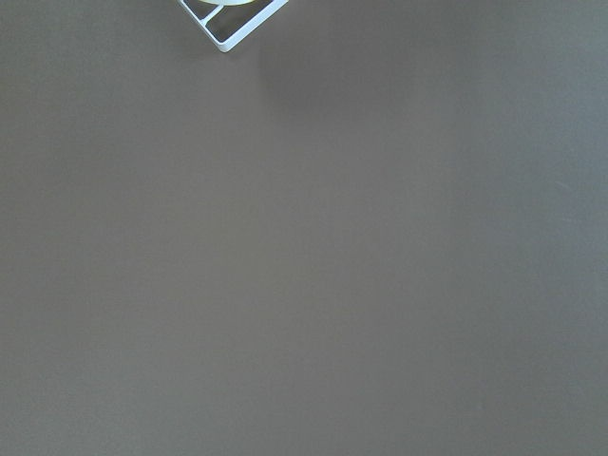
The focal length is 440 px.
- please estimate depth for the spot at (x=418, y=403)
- 35.0 cm
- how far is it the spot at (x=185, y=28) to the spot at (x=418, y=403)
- 35.8 cm
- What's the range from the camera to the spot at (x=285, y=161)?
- 35.9 cm
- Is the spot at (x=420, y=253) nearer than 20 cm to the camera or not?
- nope
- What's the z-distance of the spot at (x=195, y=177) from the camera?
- 36.0 cm
